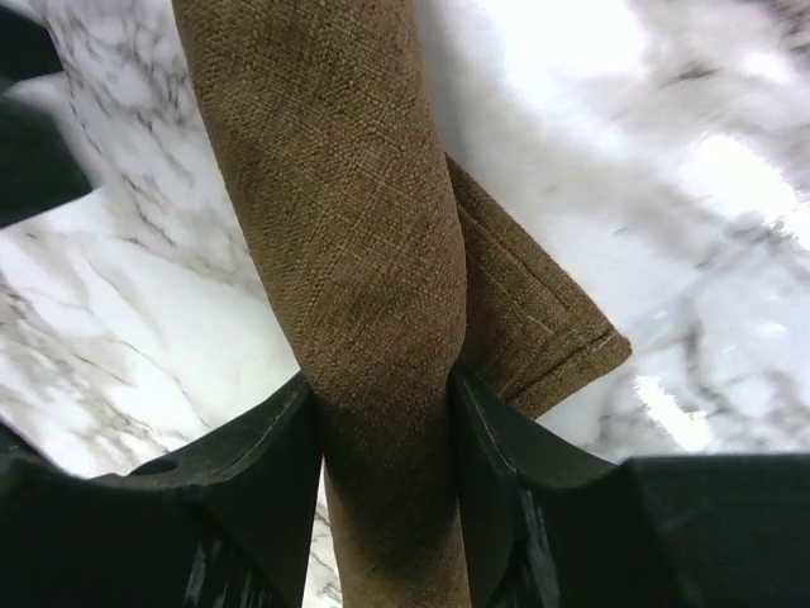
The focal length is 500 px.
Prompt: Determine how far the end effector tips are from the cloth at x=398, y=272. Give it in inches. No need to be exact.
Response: Approximately 2 inches.

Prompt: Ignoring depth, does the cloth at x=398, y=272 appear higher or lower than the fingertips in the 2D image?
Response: Higher.

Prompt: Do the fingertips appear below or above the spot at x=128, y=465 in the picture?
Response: Above.

